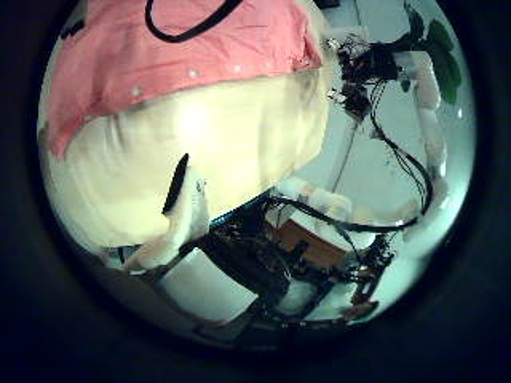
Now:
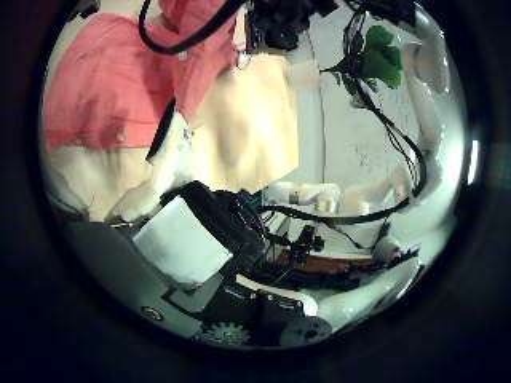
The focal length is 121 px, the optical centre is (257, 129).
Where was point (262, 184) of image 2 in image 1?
[271, 184]
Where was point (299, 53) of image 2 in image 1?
[341, 13]
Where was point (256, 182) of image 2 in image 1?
[263, 185]
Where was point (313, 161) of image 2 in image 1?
[339, 145]
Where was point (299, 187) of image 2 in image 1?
[311, 192]
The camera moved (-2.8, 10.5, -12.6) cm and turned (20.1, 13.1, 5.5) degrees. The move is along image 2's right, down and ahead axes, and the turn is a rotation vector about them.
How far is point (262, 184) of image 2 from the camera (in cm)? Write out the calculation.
In image 1: (271, 184)
Lens distortion: small
Corrected for the turn = (271, 184) rotated by (-20.1, -13.1, -5.5) degrees = (252, 247)
Disparity in y = 247 − 184 = 63 px
Pixels from centre = 247 − 129 = 118 px
Depth = (focal length × move down − pixels from centre × move ahead) / disparity = (121 × 10.5 − 118 × (-12.6)) / 63 = (1270.5 − (-1486.8)) / 63 = 2757.3 / 63 = 43.8 cm
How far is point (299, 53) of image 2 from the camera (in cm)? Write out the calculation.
In image 1: (341, 13)
Lens distortion: too large to triangulate
Depth by eye ≈ 131.9 cm
